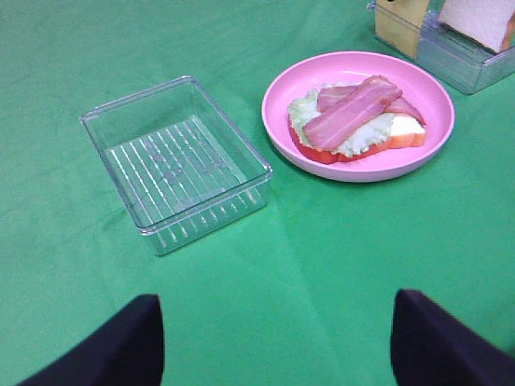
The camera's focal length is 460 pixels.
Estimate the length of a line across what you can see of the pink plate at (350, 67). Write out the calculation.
Physical size ≈ 20.7 cm
Opposite edges: (262, 116), (453, 116)
Size in pixels = 453 − 262 = 191 px
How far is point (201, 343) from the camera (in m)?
0.375
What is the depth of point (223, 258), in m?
0.427
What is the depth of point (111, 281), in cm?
41.7
